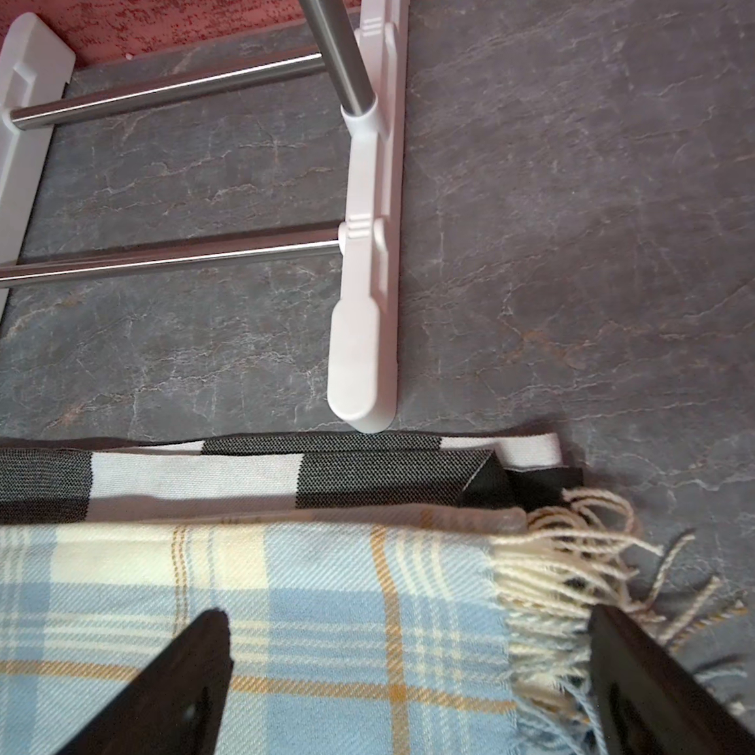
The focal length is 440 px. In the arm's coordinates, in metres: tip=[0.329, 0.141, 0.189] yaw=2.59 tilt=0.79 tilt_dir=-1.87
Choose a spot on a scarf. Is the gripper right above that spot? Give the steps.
Scarf: at (124, 612)
Where the gripper would land: (469, 578)
Gap right in the picture ≈ -0.212 m
Gap up in the picture ≈ -0.027 m
Picture right, in the arm's axes = (cos(yaw), sin(yaw)) = (cos(2.59), sin(2.59)) = (-0.852, 0.524)
Picture up, in the arm's axes = (-sin(yaw), cos(yaw)) = (-0.524, -0.852)
Move = gap right × picture right + gap up × picture up = -0.212 × (-0.852, 0.524) + (-0.027) × (-0.524, -0.852) = (0.195, -0.088) m
Goal = tip + move = (0.329, 0.141) + (0.195, -0.088) = (0.524, 0.053) m
Distance to move = √(0.195² + (-0.088)²) = 0.214 m
Lined up (within 0.02 m)? 0.214 ≥ 0.02, so no
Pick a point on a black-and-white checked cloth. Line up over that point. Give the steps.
Black-and-white checked cloth: at (191, 468)
Where the gripper would land: (469, 578)
Gap right in the picture ≈ -0.196 m
Gap up in the picture ≈ 0.057 m
Picture right, in the arm's axes = (cos(yaw), sin(yaw)) = (cos(2.59), sin(2.59)) = (-0.852, 0.524)
Picture up, in the arm's axes = (-sin(yaw), cos(yaw)) = (-0.524, -0.852)
Move = gap right × picture right + gap up × picture up = -0.196 × (-0.852, 0.524) + 0.057 × (-0.524, -0.852) = (0.137, -0.151) m
Goal = tip + move = (0.329, 0.141) + (0.137, -0.151) = (0.466, -0.010) m
Distance to move = √(0.137² + (-0.151)²) = 0.204 m
Lined up before moving (within 0.02 m)? 0.204 ≥ 0.02, so no
